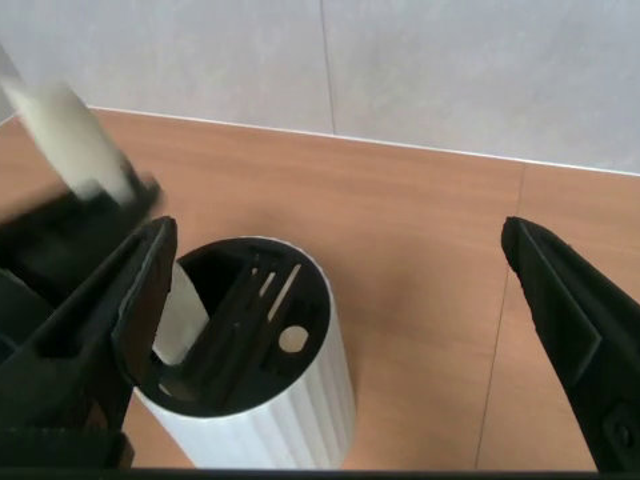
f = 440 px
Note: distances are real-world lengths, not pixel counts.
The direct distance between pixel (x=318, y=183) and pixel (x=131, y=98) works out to 47.4 centimetres.
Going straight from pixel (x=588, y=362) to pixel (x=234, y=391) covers 21.6 centimetres.
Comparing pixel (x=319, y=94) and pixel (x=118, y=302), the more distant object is pixel (x=319, y=94).
